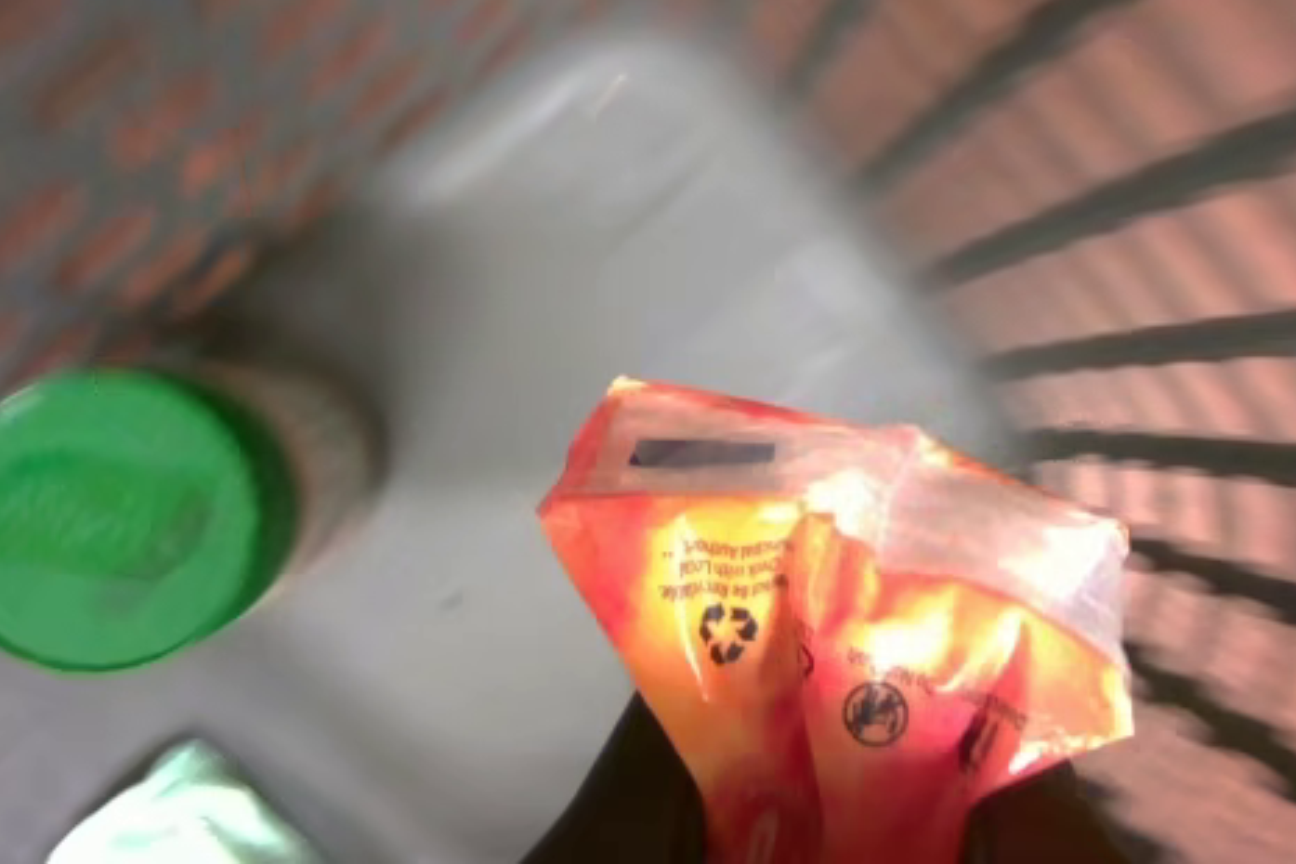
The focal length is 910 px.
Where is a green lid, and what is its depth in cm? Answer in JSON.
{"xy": [115, 530], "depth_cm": 19.4}
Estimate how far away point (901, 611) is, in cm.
6.5
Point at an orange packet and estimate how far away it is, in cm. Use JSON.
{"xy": [851, 597], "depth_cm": 6.5}
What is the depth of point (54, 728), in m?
0.273
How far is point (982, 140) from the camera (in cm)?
20.4
